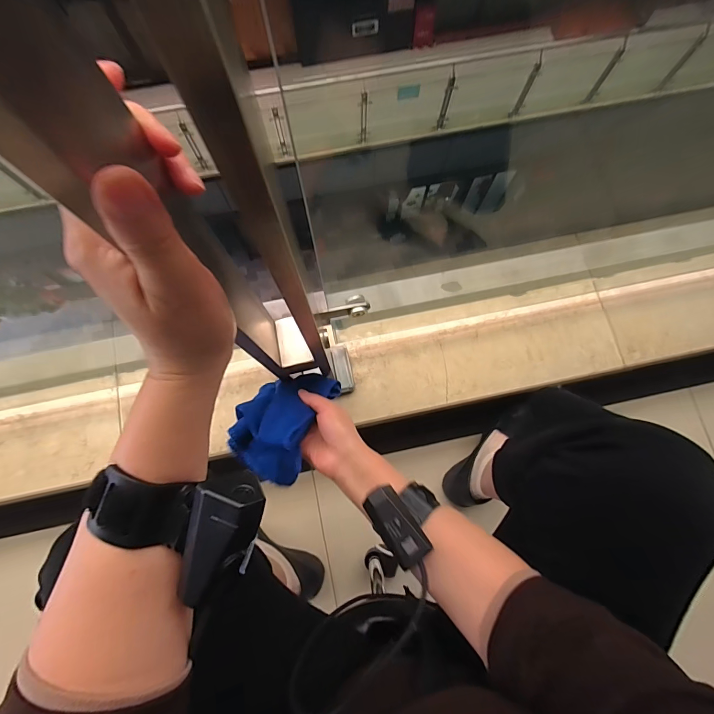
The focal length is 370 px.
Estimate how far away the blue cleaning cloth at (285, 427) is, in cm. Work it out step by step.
Opposite edges: (317, 373), (262, 481)
Physical size ≈ 14.9 cm
Size in pixels = √((317 − 262)² + (481 − 373)²) = 121 px
Distance from the camera = focal length × physical size / size in pixels = 370 × 14.9 / 121 = 45.6 cm
